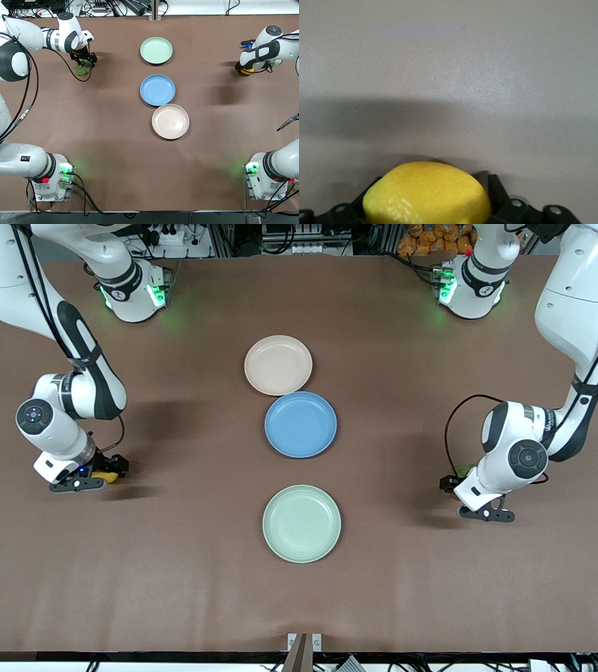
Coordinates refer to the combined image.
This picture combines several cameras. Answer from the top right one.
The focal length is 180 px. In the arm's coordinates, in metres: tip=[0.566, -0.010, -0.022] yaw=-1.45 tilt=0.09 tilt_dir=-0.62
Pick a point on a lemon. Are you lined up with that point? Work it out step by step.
Lemon: pixel (427, 194)
Going straight down, the gripper lands at: (437, 178)
Gap right in the image ≈ -0.006 m
Gap up in the image ≈ 0.015 m (measured parallel to the ground, though from here the point appears below the landing spot)
Image right, in the arm's axes = (cos(yaw), sin(yaw)) = (cos(-1.45), sin(-1.45)) = (0.121, -0.993)
Image up, in the arm's axes = (-sin(yaw), cos(yaw)) = (0.993, 0.121)
Move = gap right * image right + gap up * image up = -0.006 * (0.121, -0.993) + 0.015 * (0.993, 0.121) = (0.014, 0.008) m
Goal = tip + move = (0.566, -0.010) + (0.014, 0.008) = (0.580, -0.002) m
Distance to move = sqrt(0.014^2 + 0.008^2) = 0.016 m
Lined up (within 0.02 m)? 0.016 < 0.02, so yes
